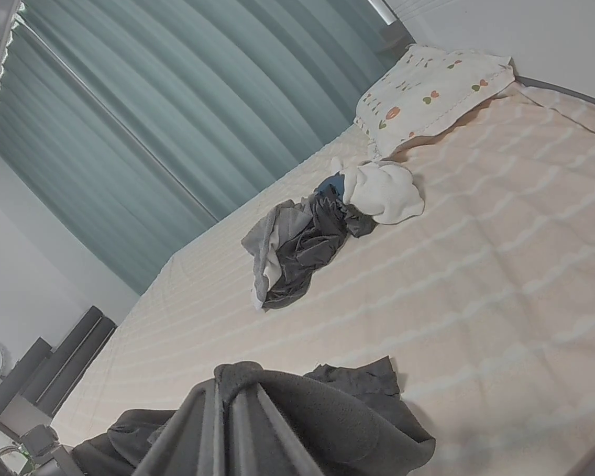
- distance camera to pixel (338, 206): 0.595m
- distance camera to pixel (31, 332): 1.823m
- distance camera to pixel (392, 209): 0.528m
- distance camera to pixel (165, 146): 1.754m
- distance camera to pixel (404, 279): 0.432m
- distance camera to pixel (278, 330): 0.523m
